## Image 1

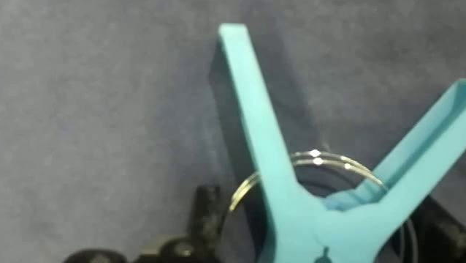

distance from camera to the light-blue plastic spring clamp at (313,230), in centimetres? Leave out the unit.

15.1

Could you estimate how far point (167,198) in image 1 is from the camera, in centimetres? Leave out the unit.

17.4

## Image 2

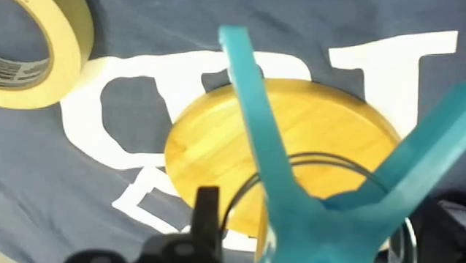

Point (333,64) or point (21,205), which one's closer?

point (333,64)

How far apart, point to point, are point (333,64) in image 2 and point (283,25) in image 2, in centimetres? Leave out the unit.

3.8

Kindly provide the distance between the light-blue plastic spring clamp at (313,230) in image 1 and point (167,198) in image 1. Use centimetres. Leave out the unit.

5.0

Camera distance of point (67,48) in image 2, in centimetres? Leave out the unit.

29.7

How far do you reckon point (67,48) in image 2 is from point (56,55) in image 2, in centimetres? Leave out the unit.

1.0

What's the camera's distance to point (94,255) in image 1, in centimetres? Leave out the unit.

11.4

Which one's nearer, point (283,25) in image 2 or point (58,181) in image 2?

point (283,25) in image 2

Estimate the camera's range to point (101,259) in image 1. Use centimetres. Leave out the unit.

11.4

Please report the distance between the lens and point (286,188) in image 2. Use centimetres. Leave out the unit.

14.9

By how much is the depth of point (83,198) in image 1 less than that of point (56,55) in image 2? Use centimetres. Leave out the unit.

12.9

